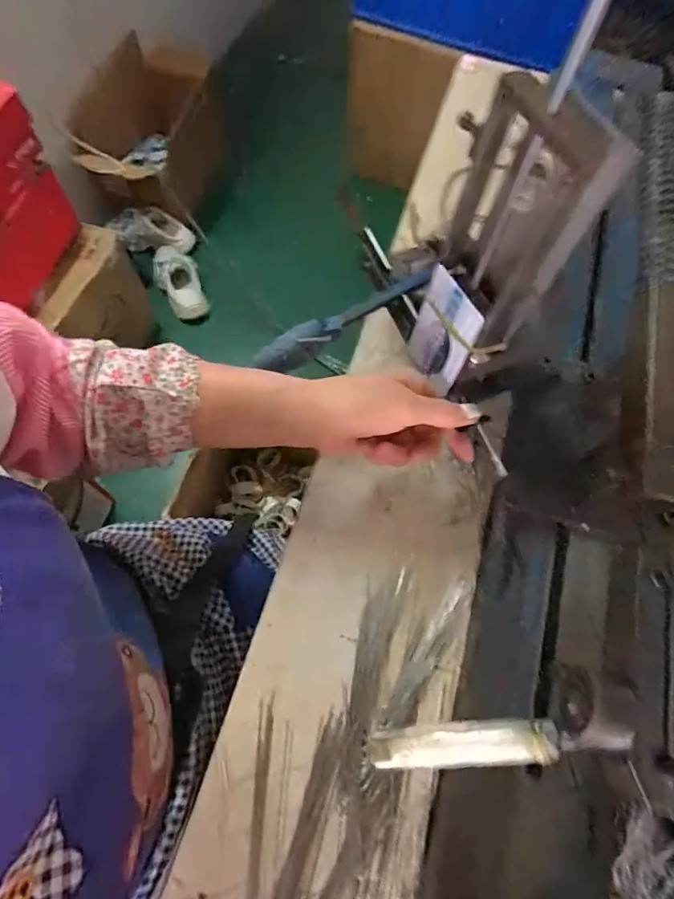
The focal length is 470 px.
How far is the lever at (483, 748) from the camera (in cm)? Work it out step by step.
Endpoints: (365, 748), (633, 739)
Physical span ~ 13.4 cm
Apparent span = sqrt((633 - 365)**2 + (748 - 739)**2) = 268 px
Distance = focal length * physical span / apparent span = 470 * 13.4 / 268 = 23.5 cm
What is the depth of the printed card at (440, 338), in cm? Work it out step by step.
Endpoints: (438, 264), (444, 395)
Physical span ~ 9.5 cm
Apparent span = sqrt((444 - 438)**2 + (395 - 264)**2) = 131 px
Distance = focal length * physical span / apparent span = 470 * 9.5 / 131 = 34.1 cm
